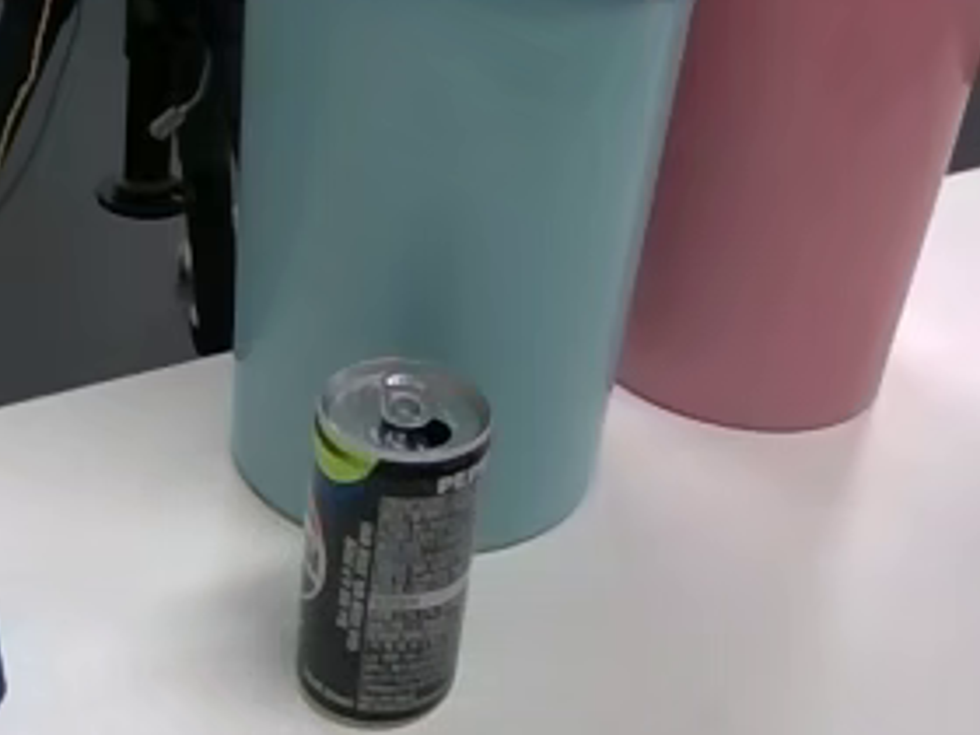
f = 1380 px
Q: Is the can at [393, 495] wider than a width of 0.08 m? Answer in JSON.
A: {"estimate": false}
Q: where is the light blue bin at [470, 124] relative to the can at [393, 495] in camera left/right, up/down, forward/back terms? Answer in m. Count right and down and forward as positive. Answer in JSON.
A: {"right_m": 0.020, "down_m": -0.108, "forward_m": 0.038}
Q: How must the pink bin at [827, 82] translate in the camera frame (left/right, up/down, forward/back) to arrive where the light blue bin at [470, 124] is? Answer in m. Count right and down and forward as positive. Answer in JSON.
A: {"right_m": -0.136, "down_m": 0.026, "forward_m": -0.113}
